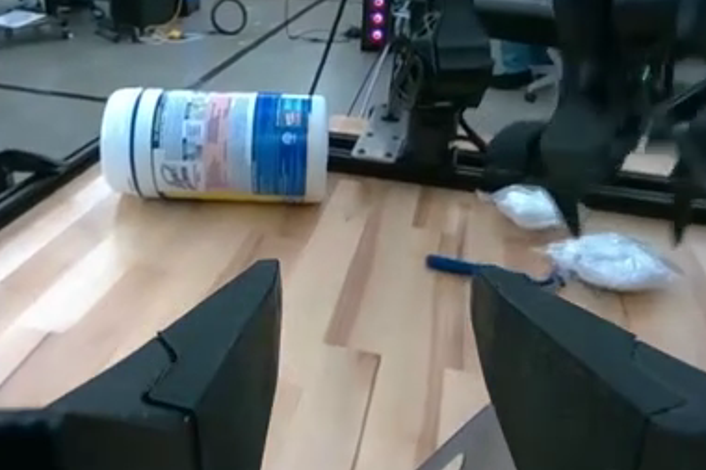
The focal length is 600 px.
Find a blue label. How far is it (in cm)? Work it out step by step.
Location: (283, 110)
Edge pixels: (277, 195), (283, 95)
Size in pixels = sqrt((283 - 277)**2 + (195 - 95)**2) = 100 px
Physical size ~ 9.5 cm
Depth = focal length * physical size / size in pixels = 600 * 9.5 / 100 = 57.0 cm
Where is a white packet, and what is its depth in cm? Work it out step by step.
Location: (612, 261)
Edge pixels: (554, 261), (669, 261)
Size in pixels = 669 - 554 = 115 px
Physical size ~ 9.5 cm
Depth = focal length * physical size / size in pixels = 600 * 9.5 / 115 = 49.6 cm
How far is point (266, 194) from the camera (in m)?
0.577
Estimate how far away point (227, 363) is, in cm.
7.0
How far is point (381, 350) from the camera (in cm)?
42.7
